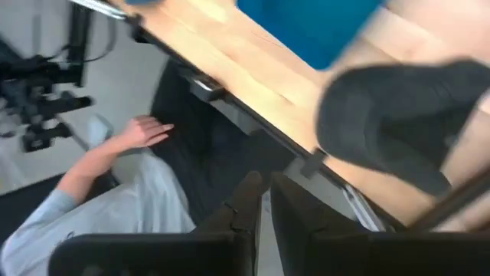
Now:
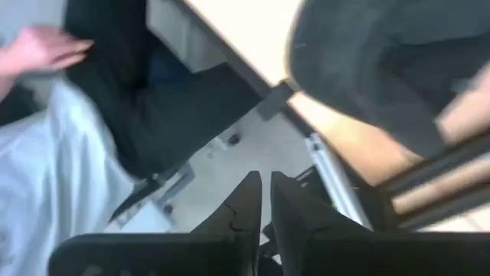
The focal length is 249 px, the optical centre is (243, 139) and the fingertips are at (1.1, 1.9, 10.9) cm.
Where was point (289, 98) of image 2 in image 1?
[323, 160]
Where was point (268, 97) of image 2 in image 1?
[307, 161]
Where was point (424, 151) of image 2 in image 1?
[437, 192]
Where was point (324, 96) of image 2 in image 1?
[348, 157]
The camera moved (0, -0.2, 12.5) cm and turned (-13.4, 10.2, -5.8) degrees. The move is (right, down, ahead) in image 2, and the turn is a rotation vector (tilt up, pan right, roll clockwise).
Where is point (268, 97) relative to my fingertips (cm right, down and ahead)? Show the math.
Same point in image 1: (307, 161)
Lens distortion: small
Corrected for the turn = (307, 161) rotated by (13.4, -10.2, 5.8) degrees = (262, 107)
Disparity in y = 107 − 97 = 10 px
Pixels from centre = 107 − 139 = -32 px
Depth = (focal length × move down − pixels from centre × move ahead) ÷ disparity = (249 × (-0.2) − (-32) × 12.5) ÷ 10 = (-49.8 − (-400)) ÷ 10 = 350.2 ÷ 10 = 35.0 cm
Right of the camera = (x − centre x) × depth ÷ focal length = (268 − 243) × 35.0 ÷ 249 = 3.5 cm
Down from the camera = (y − centre y) × depth ÷ focal length = (97 − 139) × 35.0 ÷ 249 = -5.9 cm
From the fingertips = (right, down, depth) − fingertips = (3.5, -5.9, 35.0) − (1.1, 1.9, 10.9) = (2.4, -7.8, 24.1) cm
Between the fingers? no
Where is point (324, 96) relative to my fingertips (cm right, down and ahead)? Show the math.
Same point in image 1: (348, 157)
Lens distortion: small
Corrected for the turn = (348, 157) rotated by (13.4, -10.2, 5.8) degrees = (300, 107)
Disparity in x = 300 − 324 = -24 px
Pixels from centre = 300 − 243 = 57 px
Depth = (focal length × move right − pixels from centre × move ahead) ÷ disparity = (249 × 0 − 57 × 12.5) ÷ (-24) = (0 − 712.5) ÷ (-24) = -712.5 ÷ (-24) = 29.7 cm
Right of the camera = (x − centre x) × depth ÷ focal length = (324 − 243) × 29.7 ÷ 249 = 9.7 cm
Down from the camera = (y − centre y) × depth ÷ focal length = (96 − 139) × 29.7 ÷ 249 = -5.1 cm
From the fingertips = (right, down, depth) − fingertips = (9.7, -5.1, 29.7) − (1.1, 1.9, 10.9) = (8.6, -7.0, 18.8) cm
Between the fingers? no
